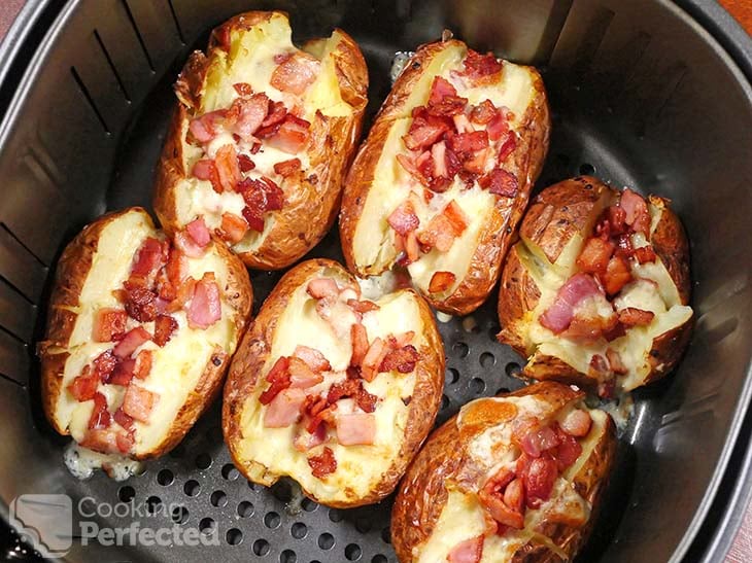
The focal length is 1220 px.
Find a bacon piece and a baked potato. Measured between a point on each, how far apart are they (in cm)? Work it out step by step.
Bacon piece: pixel (568, 302), depth ≈ 45.5 cm
Baked potato: pixel (445, 174), depth ≈ 46.5 cm
Gap in the image plane ≈ 6.6 cm
Depth gap = 46.5 - 45.5 = 1.0 cm
Total distance = √(gap in the image plane² + depth gap²) = √(6.6² + 1.0²) = 6.7 cm
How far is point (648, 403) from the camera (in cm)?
47.6
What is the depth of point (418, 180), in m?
0.466
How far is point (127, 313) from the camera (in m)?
0.458
